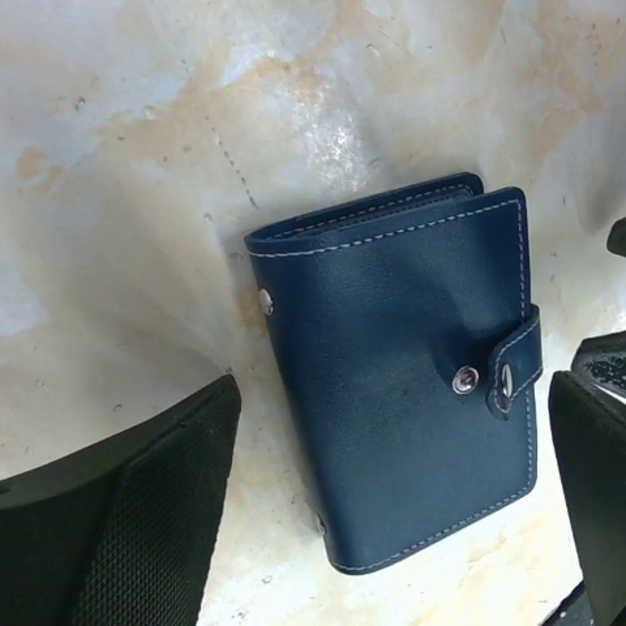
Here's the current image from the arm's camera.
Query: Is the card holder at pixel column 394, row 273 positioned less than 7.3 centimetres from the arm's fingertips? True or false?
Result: True.
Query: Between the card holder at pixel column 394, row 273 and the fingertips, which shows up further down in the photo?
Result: The fingertips.
